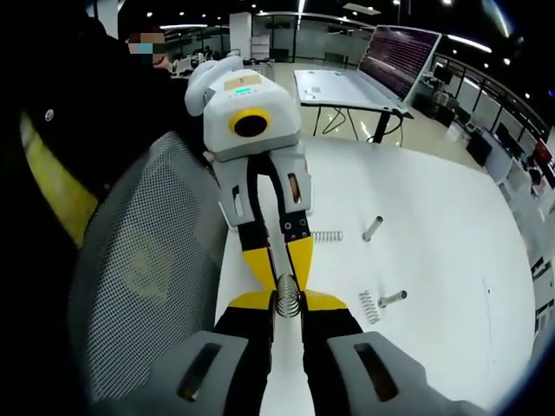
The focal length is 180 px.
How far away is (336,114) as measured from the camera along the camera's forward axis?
2375mm

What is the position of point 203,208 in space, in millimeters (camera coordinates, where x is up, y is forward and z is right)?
(6, 281, -133)

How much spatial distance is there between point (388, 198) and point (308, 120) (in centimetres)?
223.3

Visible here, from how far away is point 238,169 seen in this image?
0.507ft

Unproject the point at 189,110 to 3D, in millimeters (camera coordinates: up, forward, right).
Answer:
(79, 114, -74)

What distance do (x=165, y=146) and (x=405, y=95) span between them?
1.589 feet

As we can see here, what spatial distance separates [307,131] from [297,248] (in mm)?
2157

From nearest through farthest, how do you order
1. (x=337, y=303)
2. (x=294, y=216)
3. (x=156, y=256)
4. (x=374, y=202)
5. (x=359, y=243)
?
1. (x=337, y=303)
2. (x=294, y=216)
3. (x=156, y=256)
4. (x=359, y=243)
5. (x=374, y=202)

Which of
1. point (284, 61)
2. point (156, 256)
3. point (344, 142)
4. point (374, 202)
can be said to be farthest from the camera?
point (284, 61)

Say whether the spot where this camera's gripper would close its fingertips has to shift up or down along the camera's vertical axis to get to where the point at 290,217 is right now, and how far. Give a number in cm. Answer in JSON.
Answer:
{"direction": "up", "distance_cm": 5.8}

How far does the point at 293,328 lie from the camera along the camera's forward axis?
0.684 feet

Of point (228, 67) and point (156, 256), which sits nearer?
point (228, 67)

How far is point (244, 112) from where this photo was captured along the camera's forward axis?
10.0 centimetres

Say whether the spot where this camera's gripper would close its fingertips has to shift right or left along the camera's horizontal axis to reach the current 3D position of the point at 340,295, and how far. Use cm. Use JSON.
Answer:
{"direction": "right", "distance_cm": 7.7}

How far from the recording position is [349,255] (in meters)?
0.274

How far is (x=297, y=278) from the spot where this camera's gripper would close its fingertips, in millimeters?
20

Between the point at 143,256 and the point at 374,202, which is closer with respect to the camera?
the point at 143,256

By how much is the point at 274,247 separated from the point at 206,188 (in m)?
0.151

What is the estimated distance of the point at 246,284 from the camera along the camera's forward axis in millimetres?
246

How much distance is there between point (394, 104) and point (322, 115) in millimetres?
2288

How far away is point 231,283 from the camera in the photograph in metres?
0.246

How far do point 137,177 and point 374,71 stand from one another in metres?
0.650

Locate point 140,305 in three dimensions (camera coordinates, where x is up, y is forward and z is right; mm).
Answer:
(-106, 139, -163)

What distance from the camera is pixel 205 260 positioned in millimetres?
264

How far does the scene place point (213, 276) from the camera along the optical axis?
0.900 ft

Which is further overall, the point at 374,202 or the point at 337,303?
the point at 374,202

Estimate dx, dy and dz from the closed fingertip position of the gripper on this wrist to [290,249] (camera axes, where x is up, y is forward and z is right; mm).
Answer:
(32, 19, 1)
